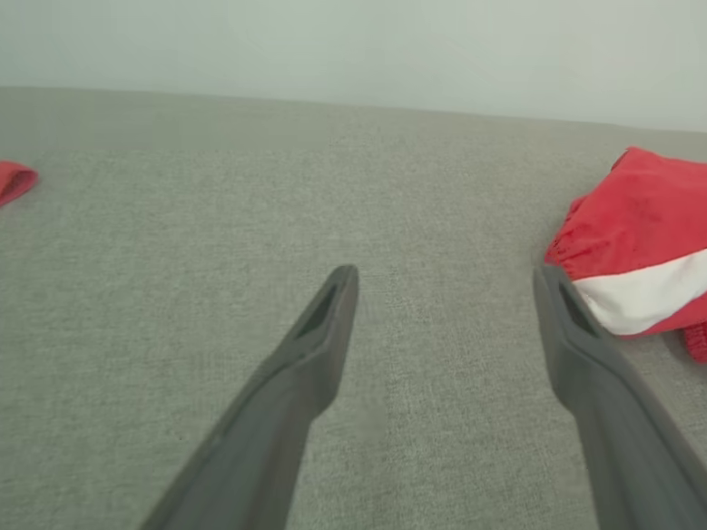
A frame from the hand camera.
Prompt: Compared with pixel (141, 306), is pixel (509, 461) farther from the camera? Yes or no?
Response: no

Prompt: Compared with pixel (514, 25), is pixel (663, 247) farther from the camera? Yes or no?
Response: no

Prompt: Compared with pixel (389, 426), is pixel (446, 76) farther from the camera? Yes or no?
Response: yes

Prompt: please estimate depth for pixel (203, 332)
Response: 21.2 cm

